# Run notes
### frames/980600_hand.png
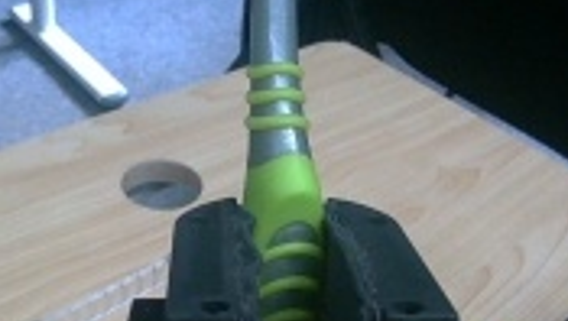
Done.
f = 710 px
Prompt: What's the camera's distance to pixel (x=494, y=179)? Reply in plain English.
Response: I'd say 48.4 cm.

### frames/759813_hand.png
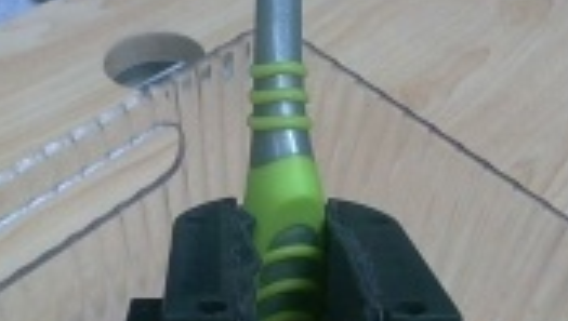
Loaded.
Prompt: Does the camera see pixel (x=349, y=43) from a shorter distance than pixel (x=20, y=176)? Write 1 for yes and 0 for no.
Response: 0

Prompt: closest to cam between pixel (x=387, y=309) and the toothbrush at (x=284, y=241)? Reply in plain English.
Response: Pixel (x=387, y=309) is nearer.

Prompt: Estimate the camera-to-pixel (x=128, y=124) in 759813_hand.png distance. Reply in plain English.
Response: 13.5 cm.

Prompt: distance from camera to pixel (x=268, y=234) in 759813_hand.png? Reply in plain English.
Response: Approximately 10.5 cm.

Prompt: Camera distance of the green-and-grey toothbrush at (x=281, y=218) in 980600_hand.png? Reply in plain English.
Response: Around 10.4 cm.

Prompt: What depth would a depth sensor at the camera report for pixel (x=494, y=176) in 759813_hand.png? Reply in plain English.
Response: Around 13.4 cm.

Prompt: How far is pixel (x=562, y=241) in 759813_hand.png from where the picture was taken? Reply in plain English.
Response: Approximately 13.0 cm.

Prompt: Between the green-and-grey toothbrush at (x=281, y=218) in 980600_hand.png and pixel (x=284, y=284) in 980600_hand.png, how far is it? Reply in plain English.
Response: Roughly 1.0 cm in a straight line.

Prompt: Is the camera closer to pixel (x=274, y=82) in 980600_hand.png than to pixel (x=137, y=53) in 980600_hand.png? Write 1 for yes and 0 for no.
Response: 1

